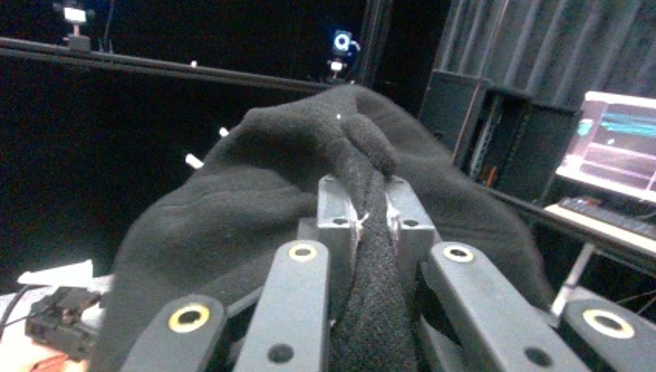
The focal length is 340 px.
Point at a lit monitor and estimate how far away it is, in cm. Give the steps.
Location: (619, 140)
Edges: (605, 190), (635, 97)
Size in pixels = √((635 - 605)² + (190 - 97)²) = 98 px
True size ≈ 36.2 cm
Distance = focal length × true size / size in pixels = 340 × 36.2 / 98 = 125.6 cm
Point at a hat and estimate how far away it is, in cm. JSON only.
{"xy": [256, 233], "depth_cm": 11.3}
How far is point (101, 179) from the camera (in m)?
1.056
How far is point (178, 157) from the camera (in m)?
1.180
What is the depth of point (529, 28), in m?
1.901
